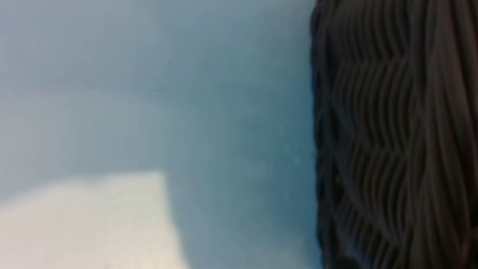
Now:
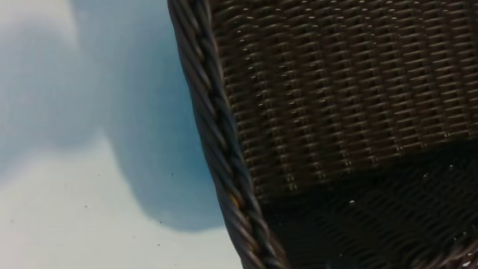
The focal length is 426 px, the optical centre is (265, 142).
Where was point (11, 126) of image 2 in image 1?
out of view
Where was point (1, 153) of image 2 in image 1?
out of view
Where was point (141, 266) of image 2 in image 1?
out of view
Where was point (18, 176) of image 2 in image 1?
out of view
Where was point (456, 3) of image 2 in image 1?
out of view
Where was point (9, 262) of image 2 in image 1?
out of view
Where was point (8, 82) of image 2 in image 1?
out of view
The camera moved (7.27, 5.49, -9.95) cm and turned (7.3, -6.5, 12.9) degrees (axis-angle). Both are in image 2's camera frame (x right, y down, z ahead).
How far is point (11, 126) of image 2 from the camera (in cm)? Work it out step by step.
Match in image 1: out of view, so can't triangulate
Estimated depth ≈ 25.9 cm
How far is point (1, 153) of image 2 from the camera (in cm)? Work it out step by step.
Match in image 1: out of view, so can't triangulate
Estimated depth ≈ 25.8 cm
